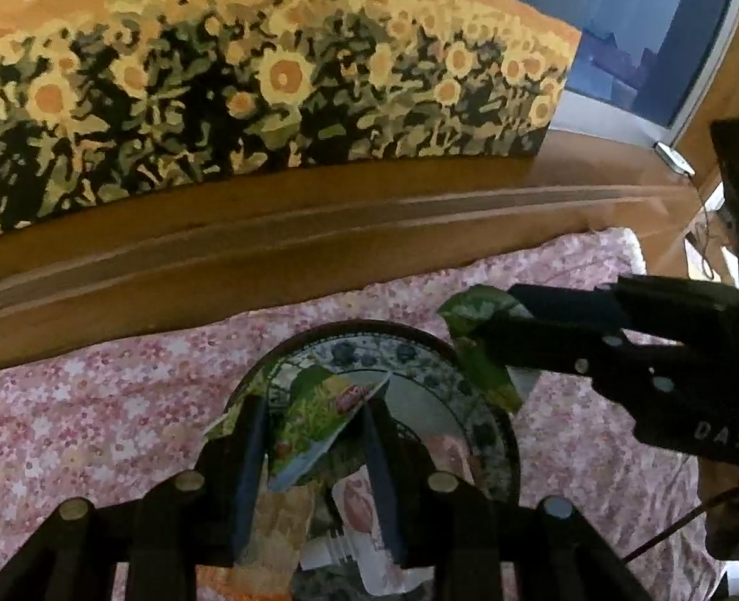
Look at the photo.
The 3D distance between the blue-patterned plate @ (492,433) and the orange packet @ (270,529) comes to 0.145 m.
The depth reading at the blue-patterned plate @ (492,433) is 0.225 m.
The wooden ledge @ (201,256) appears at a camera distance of 0.171 m.
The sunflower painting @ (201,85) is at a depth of 0.144 m.
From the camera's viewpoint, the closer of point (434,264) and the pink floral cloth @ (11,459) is the pink floral cloth @ (11,459).
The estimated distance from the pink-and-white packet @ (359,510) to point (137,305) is 0.152 m.
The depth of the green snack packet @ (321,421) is 0.109 m.
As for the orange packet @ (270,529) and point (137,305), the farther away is point (137,305).
